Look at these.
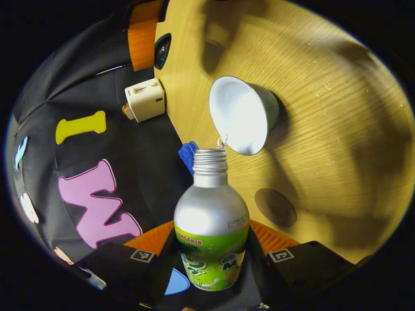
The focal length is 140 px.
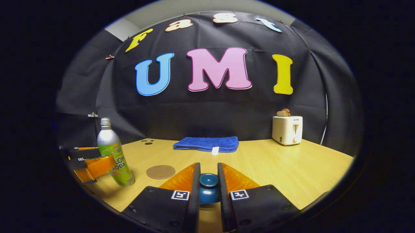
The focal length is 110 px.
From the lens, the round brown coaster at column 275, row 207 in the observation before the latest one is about 21.4 cm away.
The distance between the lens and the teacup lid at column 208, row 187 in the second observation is 9.3 cm.
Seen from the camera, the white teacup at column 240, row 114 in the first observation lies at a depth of 14.0 cm.
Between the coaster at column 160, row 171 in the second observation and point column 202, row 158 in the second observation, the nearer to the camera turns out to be the coaster at column 160, row 171 in the second observation.
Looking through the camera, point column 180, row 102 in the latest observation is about 64.8 cm away.
